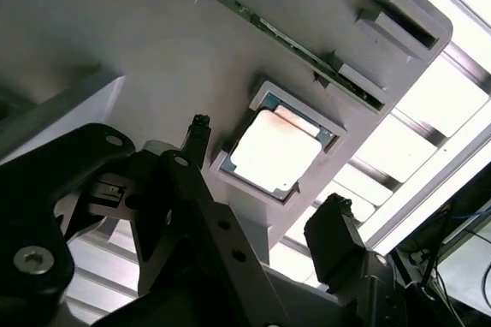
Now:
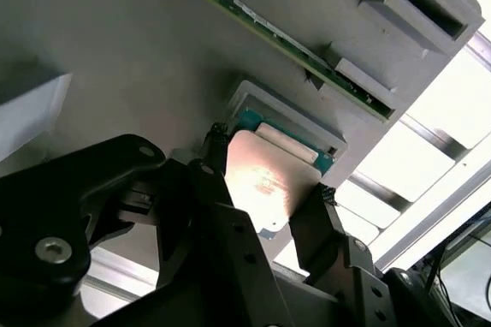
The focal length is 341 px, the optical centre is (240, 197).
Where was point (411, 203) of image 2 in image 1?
[401, 183]
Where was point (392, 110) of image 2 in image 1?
[382, 104]
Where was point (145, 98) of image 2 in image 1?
[184, 95]
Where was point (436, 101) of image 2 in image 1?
[420, 97]
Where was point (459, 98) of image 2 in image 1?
[439, 94]
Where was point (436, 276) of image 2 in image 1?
[433, 269]
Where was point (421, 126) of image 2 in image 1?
[408, 118]
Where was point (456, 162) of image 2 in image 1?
[438, 148]
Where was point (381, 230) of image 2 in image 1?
[376, 208]
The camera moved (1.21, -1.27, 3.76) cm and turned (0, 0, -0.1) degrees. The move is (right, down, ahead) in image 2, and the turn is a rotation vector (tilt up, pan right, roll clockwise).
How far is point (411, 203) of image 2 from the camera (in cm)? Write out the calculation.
Match in image 1: (401, 183)
Lens distortion: small
With the camera's turn undone = (401, 183) rotated by (0, 0, 0.1) degrees = (401, 183)
Parallax in y = 183 - 203 = -20 px
Pixels from centre = 183 - 197 = -14 px
Depth = (focal length * move down - pixels from centre * move ahead) / parallax = (341 * (-1.27) - (-14) * 3.76) / (-20) = (-433.07 - (-52.64)) / (-20) = -380.43 / (-20) = 19.0 cm
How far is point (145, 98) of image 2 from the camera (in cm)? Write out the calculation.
Match in image 1: (184, 95)
Lens distortion: small
With the camera's turn undone = (184, 95) rotated by (0, 0, 0.1) degrees = (184, 95)
Parallax in x = 184 - 145 = 39 px
Pixels from centre = 184 - 240 = -56 px
Depth = (focal length * move right - pixels from centre * move ahead) / parallax = (341 * 1.21 - (-56) * 3.76) / 39 = (412.61 - (-210.56)) / 39 = 623.17 / 39 = 16.0 cm
